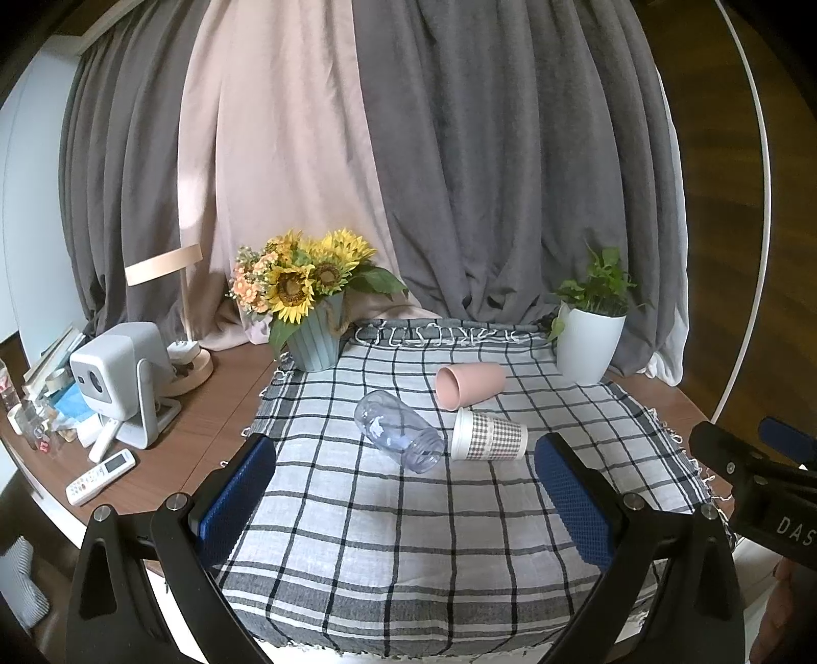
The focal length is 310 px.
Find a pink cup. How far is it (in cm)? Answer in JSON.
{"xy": [460, 386], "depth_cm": 47.2}
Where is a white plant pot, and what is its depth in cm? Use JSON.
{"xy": [585, 347], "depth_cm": 52.4}
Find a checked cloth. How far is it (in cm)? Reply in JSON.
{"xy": [356, 554], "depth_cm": 27.7}
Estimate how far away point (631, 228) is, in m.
0.495
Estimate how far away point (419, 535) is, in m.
0.302
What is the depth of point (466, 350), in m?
0.699
